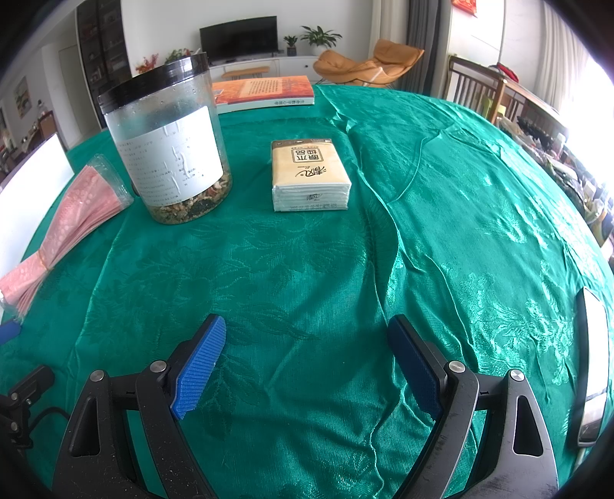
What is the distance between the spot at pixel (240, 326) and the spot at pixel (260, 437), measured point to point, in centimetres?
5.9 centimetres
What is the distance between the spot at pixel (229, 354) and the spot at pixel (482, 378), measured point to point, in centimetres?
11.5 centimetres
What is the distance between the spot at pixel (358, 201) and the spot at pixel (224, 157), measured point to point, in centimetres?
11.1 centimetres
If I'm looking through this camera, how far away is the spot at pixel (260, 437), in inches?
3.2 inches
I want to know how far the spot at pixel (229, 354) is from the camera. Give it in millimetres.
108 millimetres
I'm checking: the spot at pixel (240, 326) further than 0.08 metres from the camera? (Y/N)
Y
